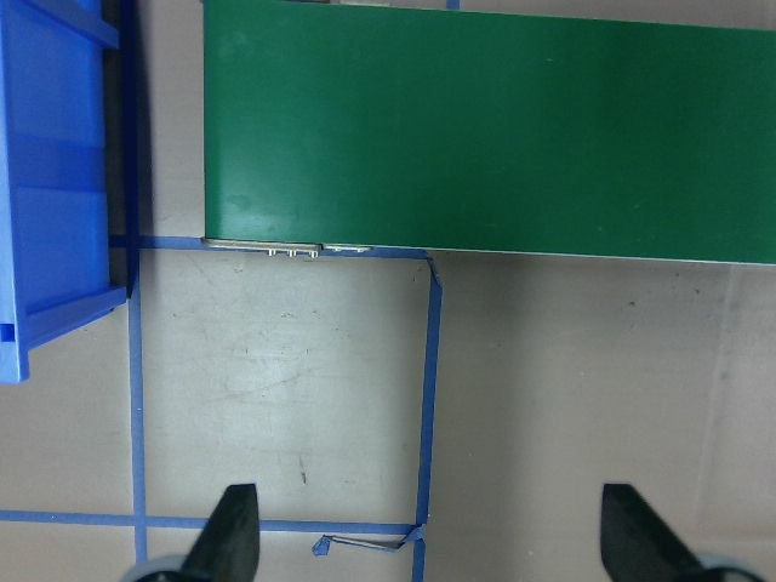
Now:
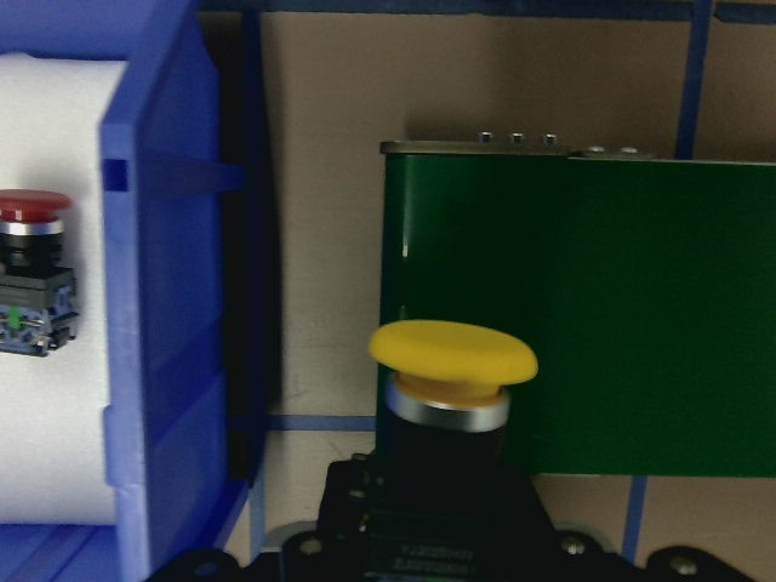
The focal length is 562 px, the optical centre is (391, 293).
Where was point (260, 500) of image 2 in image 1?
[137, 308]
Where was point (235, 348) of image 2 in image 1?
[115, 179]
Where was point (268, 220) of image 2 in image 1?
[139, 76]
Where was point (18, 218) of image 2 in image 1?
out of view
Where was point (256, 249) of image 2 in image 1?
[130, 99]
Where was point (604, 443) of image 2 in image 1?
[367, 219]
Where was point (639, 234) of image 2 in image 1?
[382, 60]
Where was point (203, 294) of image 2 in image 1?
[79, 116]
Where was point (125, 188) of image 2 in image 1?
out of view
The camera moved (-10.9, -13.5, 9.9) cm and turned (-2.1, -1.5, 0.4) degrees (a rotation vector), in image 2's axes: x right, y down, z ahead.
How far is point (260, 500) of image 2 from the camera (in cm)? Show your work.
In image 1: (137, 308)
Lens distortion: small
Without the rotation = (137, 308) rotated by (2.1, 1.5, -0.4) degrees = (155, 289)
Shift in y = 289 - 500 = -211 px
Pixels from centre = 289 - 293 = -4 px
Depth = (focal length * move down - pixels from centre * move ahead) / shift = (562 * (-13.5) - (-4) * 9.9) / (-211) = (-7587 - (-39.6)) / (-211) = -7547.4 / (-211) = 35.8 cm
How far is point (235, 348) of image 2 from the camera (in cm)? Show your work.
In image 1: (115, 179)
Lens distortion: small
Without the rotation = (115, 179) rotated by (2.1, 1.5, -0.4) degrees = (130, 161)
Shift in y = 161 - 348 = -187 px
Pixels from centre = 161 - 293 = -132 px
Depth = (focal length * move down - pixels from centre * move ahead) / shift = (562 * (-13.5) - (-132) * 9.9) / (-187) = (-7587 - (-1306.8)) / (-187) = -6280.2 / (-187) = 33.6 cm
